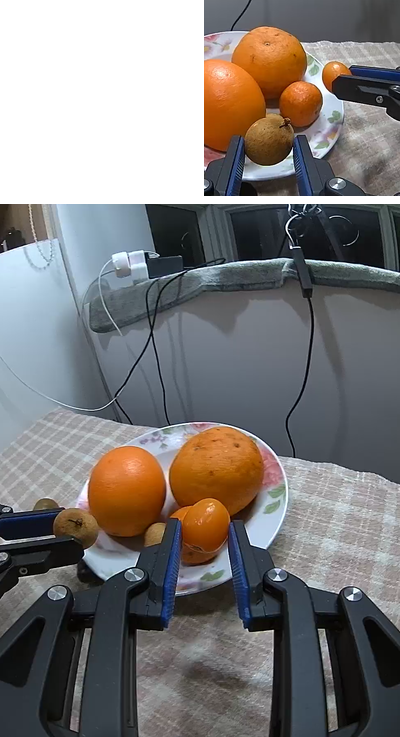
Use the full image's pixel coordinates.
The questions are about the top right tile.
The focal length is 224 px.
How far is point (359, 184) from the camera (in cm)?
17.6
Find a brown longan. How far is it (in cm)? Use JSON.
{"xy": [269, 141], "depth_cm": 11.1}
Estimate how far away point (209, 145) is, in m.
0.156
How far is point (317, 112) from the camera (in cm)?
18.9
